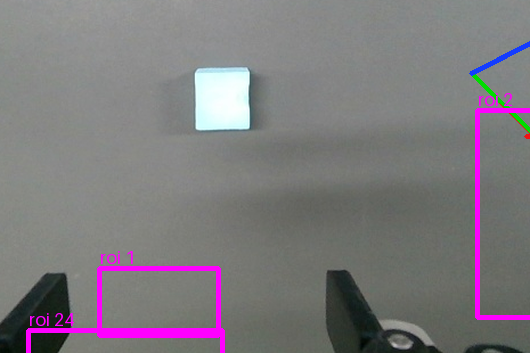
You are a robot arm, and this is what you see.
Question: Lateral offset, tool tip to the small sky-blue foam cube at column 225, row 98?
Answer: Right by 0.8 centimetres

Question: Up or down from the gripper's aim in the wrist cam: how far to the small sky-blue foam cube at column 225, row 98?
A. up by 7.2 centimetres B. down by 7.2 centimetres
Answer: A

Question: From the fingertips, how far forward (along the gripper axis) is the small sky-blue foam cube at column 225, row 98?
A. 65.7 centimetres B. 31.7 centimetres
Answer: B

